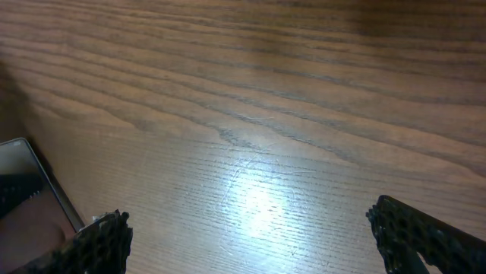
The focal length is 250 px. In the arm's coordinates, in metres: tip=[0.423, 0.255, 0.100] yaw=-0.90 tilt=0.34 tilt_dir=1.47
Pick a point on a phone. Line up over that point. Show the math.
Phone: pixel (41, 221)
Going straight down, the gripper lands at: (274, 155)
Offset right in the image: about -0.240 m
Offset up in the image: about -0.087 m
Image right, in the arm's axes = (cos(yaw), sin(yaw)) = (cos(-0.90), sin(-0.90)) = (0.622, -0.783)
Image up, in the arm's axes = (-sin(yaw), cos(yaw)) = (0.783, 0.622)
Move = offset right * image right + offset up * image up = -0.240 * (0.622, -0.783) + (-0.087) * (0.783, 0.622) = (-0.217, 0.134) m
Goal = tip + move = (0.423, 0.255) + (-0.217, 0.134) = (0.206, 0.389) m
Length of the move = sqrt((-0.217)^2 + 0.134^2) = 0.255 m
Lined up to begin with (within 0.02 m)? 0.255 >= 0.02, so no
